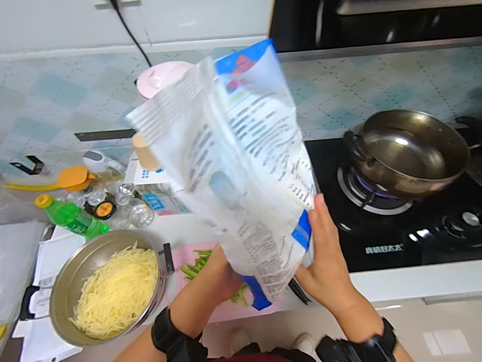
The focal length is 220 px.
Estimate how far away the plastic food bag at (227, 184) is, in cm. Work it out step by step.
Edges: (191, 68), (311, 260)
Physical size ~ 24.9 cm
Size in pixels = sqrt((311 - 191)**2 + (260 - 68)**2) = 226 px
Depth = focal length * physical size / size in pixels = 220 * 24.9 / 226 = 24.2 cm
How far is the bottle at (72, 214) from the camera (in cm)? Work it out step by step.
Edges: (35, 198), (103, 233)
Physical size ~ 20.8 cm
Size in pixels = sqrt((103 - 35)**2 + (233 - 198)**2) = 76 px
Depth = focal length * physical size / size in pixels = 220 * 20.8 / 76 = 60.2 cm
